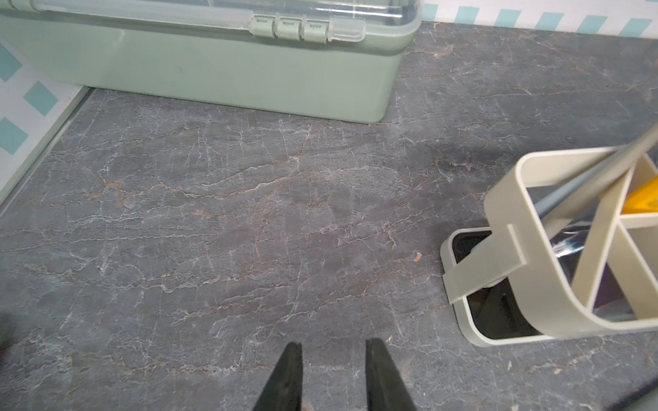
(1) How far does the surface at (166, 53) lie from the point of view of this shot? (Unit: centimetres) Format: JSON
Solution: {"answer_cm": 25.0}
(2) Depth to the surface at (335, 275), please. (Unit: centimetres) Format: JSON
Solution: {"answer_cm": 23.6}
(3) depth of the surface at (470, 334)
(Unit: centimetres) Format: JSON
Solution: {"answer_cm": 20.3}
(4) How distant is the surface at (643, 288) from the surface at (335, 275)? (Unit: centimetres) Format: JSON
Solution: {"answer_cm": 17.8}
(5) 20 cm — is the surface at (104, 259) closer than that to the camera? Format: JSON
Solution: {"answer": false}
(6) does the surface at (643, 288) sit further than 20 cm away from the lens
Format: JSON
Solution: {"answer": false}
